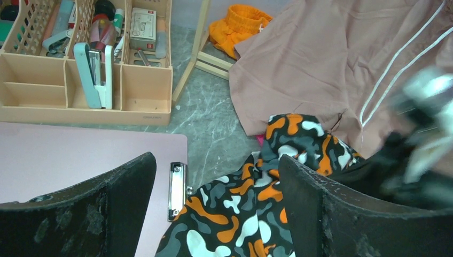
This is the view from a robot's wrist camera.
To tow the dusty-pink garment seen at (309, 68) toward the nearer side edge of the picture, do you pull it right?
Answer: Yes
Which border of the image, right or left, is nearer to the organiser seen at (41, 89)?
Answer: Left
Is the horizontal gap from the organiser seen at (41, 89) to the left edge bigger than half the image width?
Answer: No
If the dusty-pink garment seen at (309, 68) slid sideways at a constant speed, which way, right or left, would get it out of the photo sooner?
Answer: Right
